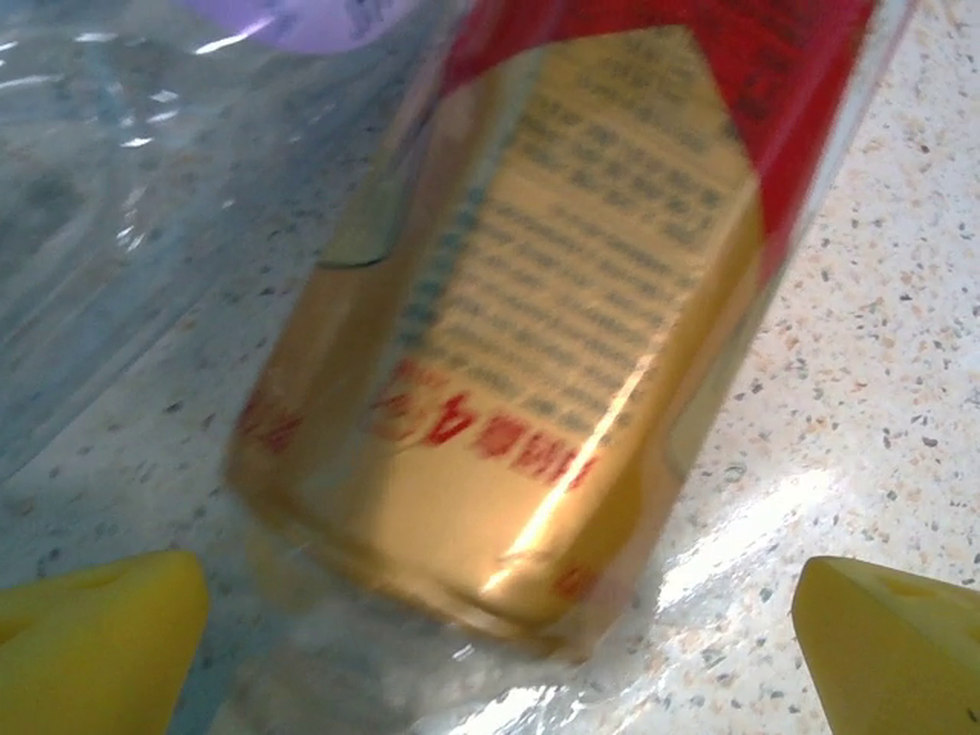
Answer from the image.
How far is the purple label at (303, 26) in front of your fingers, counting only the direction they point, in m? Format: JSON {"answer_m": 0.09}
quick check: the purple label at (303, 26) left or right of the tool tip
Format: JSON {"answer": "left"}
